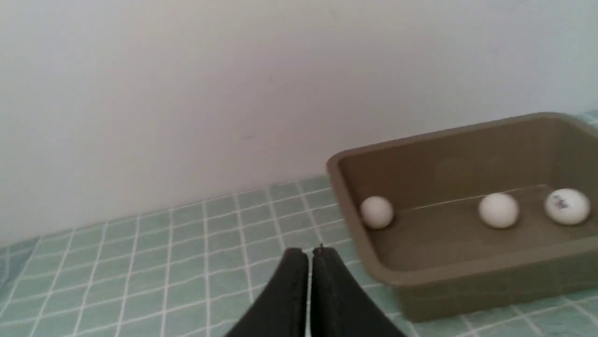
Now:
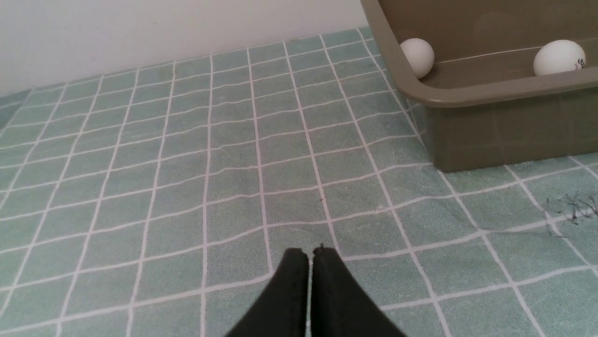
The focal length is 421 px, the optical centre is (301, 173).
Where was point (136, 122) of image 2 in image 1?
[140, 272]
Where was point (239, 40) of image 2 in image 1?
[229, 186]
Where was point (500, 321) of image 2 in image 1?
out of view
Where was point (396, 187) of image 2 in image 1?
out of view
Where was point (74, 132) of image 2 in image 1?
[84, 283]
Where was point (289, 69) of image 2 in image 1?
[272, 215]
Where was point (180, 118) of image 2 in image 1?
[179, 266]
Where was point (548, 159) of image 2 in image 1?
[491, 307]
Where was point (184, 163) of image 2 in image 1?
[186, 315]
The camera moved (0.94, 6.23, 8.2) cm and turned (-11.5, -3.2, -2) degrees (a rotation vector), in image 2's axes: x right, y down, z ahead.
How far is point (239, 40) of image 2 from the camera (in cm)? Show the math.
Same point in image 1: (229, 186)
Lens distortion: small
Without the rotation = (229, 186) rotated by (11.5, 3.2, 2) degrees = (253, 99)
Parallax in y = 99 - 40 = 59 px
Pixels from centre = 99 - 173 = -74 px
Depth = (focal length * move down - pixels from centre * move ahead) / parallax = (421 * 6.23 - (-74) * 8.2) / 59 = (2622.83 - (-606.8)) / 59 = 3229.63 / 59 = 54.7 cm
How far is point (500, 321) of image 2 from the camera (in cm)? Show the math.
Same point in image 1: out of view, so can't triangulate
Estimated depth ~ 24.0 cm
